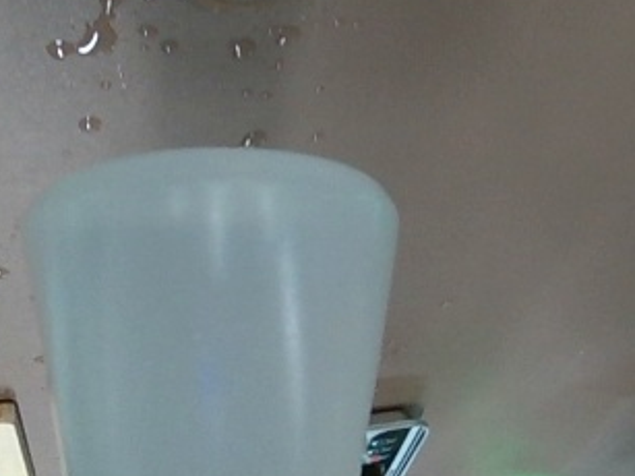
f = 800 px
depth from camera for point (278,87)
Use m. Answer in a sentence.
The camera sees point (278,87) at a depth of 0.346 meters.
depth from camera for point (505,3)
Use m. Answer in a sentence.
The camera sees point (505,3) at a depth of 0.337 meters.
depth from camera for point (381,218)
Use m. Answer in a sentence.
The camera sees point (381,218) at a depth of 0.143 meters.
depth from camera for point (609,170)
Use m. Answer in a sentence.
The camera sees point (609,170) at a depth of 0.450 meters.
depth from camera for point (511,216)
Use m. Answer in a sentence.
The camera sees point (511,216) at a depth of 0.464 meters.
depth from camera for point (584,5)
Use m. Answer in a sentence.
The camera sees point (584,5) at a depth of 0.349 meters.
